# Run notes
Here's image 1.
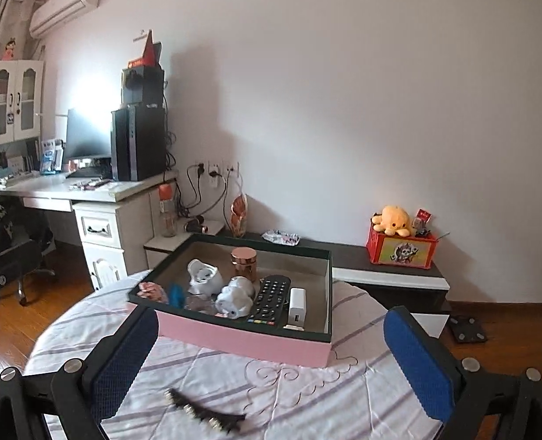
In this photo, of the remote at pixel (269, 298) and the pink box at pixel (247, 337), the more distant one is the remote.
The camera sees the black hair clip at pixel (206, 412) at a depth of 0.220 m.
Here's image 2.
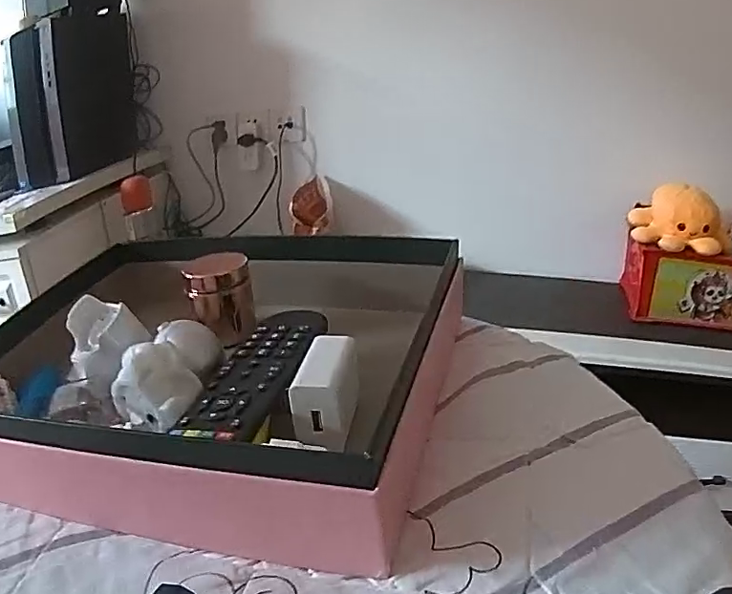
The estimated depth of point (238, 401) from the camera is 0.270 m.
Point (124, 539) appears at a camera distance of 0.234 m.
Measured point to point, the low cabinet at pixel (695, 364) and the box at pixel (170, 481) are 0.961 m apart.
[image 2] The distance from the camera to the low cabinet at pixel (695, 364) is 0.918 m.
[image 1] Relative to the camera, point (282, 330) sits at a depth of 0.291 m.
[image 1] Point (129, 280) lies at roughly 0.450 m from the camera.
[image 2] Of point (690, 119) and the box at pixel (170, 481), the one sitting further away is point (690, 119).
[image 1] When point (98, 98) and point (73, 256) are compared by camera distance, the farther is point (73, 256).
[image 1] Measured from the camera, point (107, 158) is 1.419 m away.
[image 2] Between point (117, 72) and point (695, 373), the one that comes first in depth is point (695, 373).
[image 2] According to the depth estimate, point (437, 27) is 1.164 m from the camera.
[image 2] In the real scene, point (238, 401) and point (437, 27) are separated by 1.111 m, point to point.
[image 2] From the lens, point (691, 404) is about 0.953 m away.
